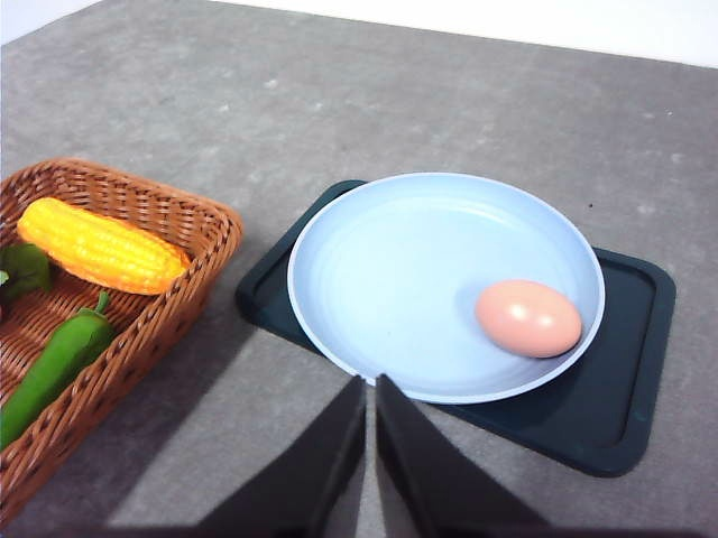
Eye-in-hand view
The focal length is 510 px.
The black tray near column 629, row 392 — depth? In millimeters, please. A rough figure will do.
289 mm from the camera.
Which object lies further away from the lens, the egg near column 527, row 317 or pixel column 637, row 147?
Looks like pixel column 637, row 147.
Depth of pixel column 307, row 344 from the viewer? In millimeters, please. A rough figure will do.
I'd estimate 323 mm.
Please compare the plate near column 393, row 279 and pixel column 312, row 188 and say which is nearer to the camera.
The plate near column 393, row 279 is closer.
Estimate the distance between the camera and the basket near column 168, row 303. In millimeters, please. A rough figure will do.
That's 280 mm.
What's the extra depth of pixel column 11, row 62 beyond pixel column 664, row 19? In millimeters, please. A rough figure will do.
120 mm farther.
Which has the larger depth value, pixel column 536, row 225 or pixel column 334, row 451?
Pixel column 536, row 225 sits farther back.
